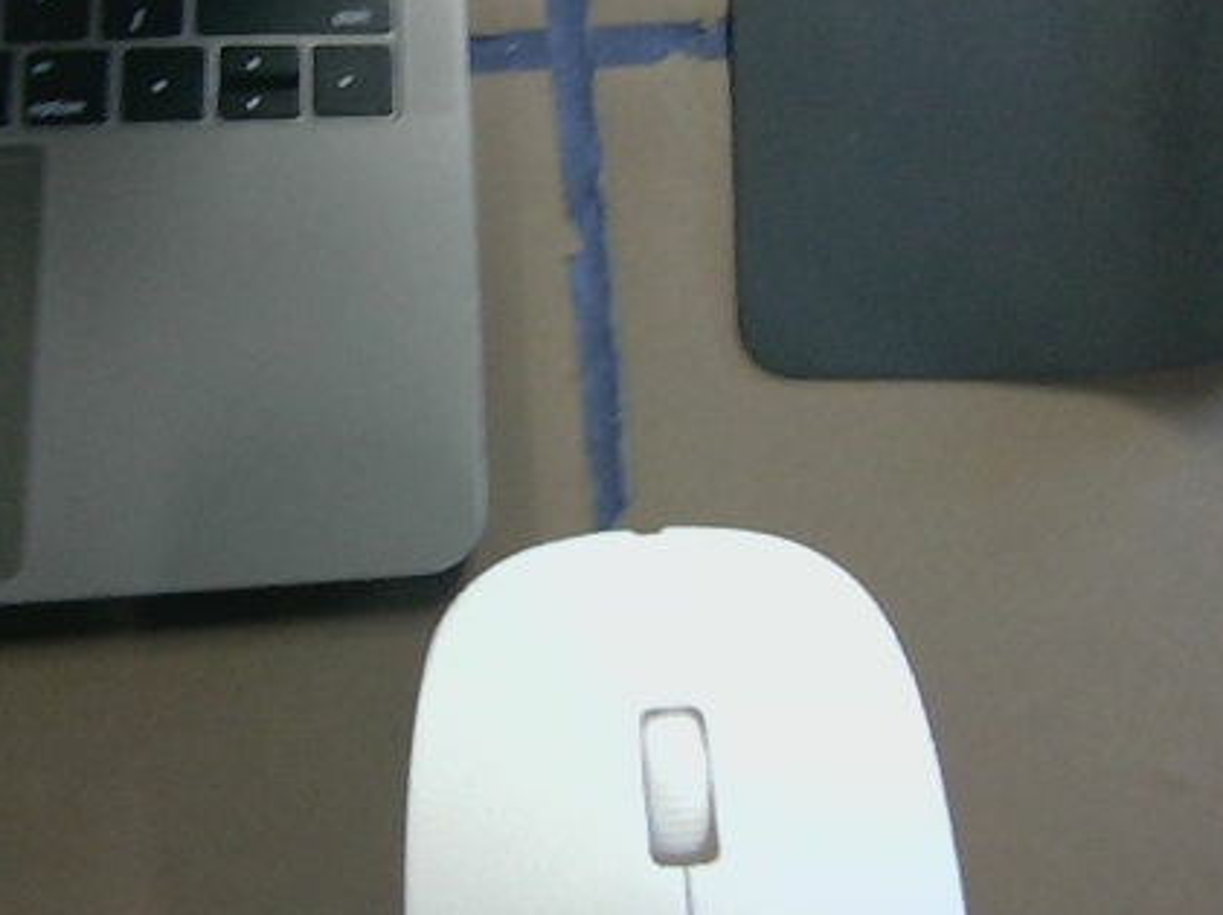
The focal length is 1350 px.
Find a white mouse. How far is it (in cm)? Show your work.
Pixel: (788, 861)
Edge pixels: (411, 795), (942, 795)
Size in the image = 942 − 411 = 531 px
Physical size ≈ 5.8 cm
Distance from the camera = focal length × physical size ÷ size in the image = 1350 × 5.8 ÷ 531 = 14.7 cm
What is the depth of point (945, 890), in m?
0.14
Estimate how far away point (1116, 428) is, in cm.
28.4
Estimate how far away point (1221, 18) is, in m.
0.31
